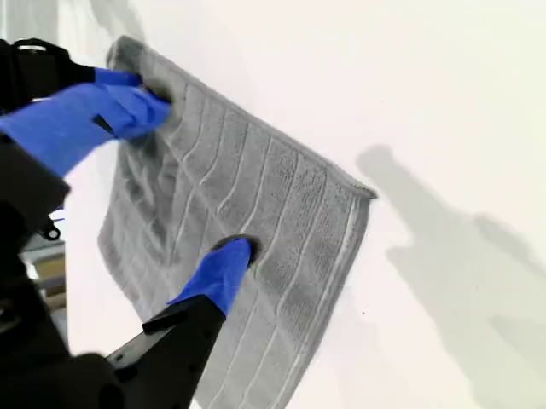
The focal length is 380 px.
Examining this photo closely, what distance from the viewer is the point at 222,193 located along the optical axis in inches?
12.13

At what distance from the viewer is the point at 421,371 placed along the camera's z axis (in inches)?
8.03

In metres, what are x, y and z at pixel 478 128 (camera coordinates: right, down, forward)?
(0.084, -0.032, 0.161)

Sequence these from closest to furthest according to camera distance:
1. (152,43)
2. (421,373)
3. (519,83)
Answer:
(519,83) < (421,373) < (152,43)

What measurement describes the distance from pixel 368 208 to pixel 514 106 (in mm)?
84

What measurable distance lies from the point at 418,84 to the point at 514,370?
0.438ft

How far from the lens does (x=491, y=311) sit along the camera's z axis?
171 mm

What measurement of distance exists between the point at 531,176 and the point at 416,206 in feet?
0.17

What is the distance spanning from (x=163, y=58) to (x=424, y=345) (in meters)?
0.32

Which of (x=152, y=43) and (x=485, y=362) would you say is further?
(x=152, y=43)

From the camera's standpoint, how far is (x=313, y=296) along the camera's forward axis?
9.90 inches

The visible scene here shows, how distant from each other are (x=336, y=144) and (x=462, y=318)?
0.11 metres

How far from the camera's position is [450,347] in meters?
0.19

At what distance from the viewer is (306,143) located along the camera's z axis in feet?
0.78

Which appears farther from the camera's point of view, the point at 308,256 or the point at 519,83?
the point at 308,256

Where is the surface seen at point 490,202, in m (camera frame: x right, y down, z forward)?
(0.090, -0.001, 0.163)

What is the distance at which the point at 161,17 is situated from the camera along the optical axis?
35.1 cm

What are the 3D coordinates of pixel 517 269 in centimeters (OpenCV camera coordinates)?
(10.0, 2.7, 16.1)

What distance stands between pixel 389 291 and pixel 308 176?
83 millimetres

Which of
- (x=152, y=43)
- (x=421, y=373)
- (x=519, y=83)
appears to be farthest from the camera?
(x=152, y=43)

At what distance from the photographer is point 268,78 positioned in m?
0.25

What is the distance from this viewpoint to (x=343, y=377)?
9.70 inches
